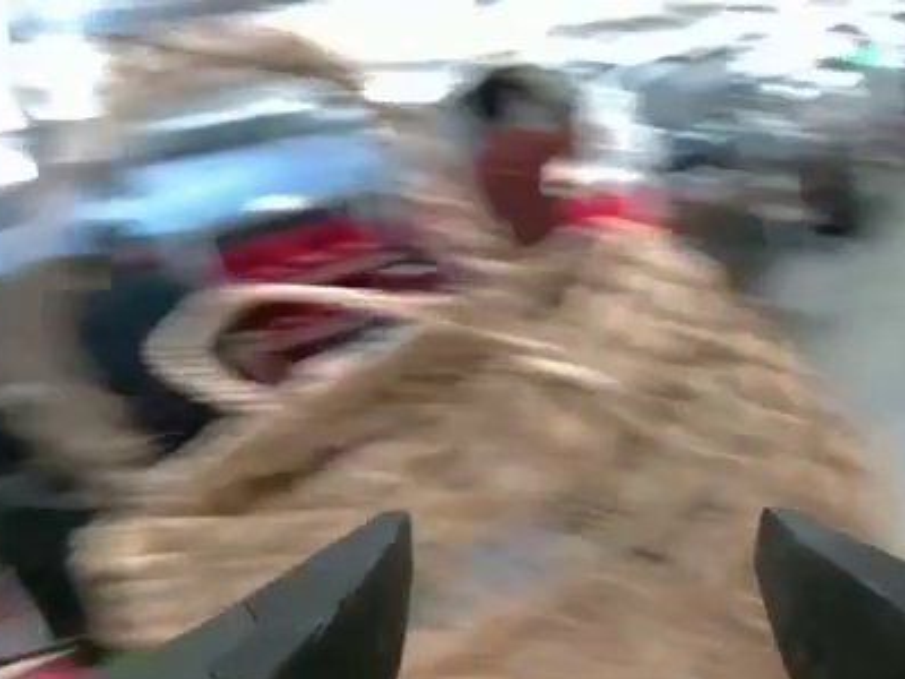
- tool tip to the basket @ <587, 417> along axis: 7.8 centimetres
